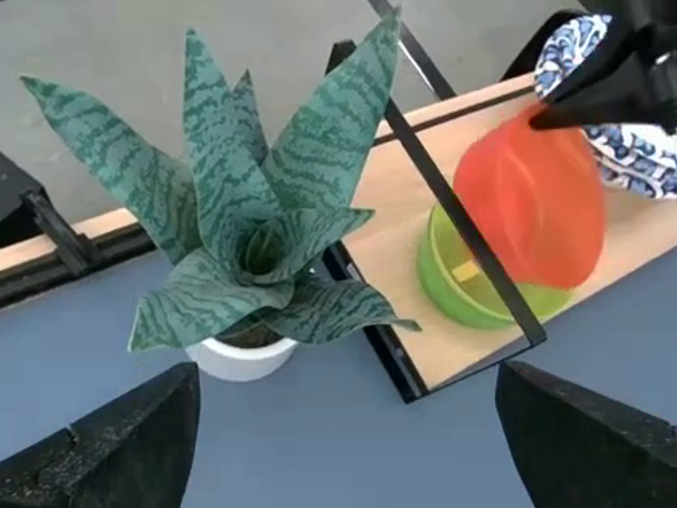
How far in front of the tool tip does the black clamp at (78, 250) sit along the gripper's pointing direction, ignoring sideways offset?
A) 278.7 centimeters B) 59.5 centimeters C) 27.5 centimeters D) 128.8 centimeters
C
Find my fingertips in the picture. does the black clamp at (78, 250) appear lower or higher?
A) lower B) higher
B
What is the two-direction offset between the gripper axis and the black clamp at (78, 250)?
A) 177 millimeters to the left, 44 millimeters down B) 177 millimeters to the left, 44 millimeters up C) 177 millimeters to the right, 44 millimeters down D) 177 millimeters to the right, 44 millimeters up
A
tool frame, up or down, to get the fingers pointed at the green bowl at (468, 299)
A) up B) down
B
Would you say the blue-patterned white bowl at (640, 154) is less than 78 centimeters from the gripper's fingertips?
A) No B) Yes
B
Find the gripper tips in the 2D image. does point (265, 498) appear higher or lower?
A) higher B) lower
B
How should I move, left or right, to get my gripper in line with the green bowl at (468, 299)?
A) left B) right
B
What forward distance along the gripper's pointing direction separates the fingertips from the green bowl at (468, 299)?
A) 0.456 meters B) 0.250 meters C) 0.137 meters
B
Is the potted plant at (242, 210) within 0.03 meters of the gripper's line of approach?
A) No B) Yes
A
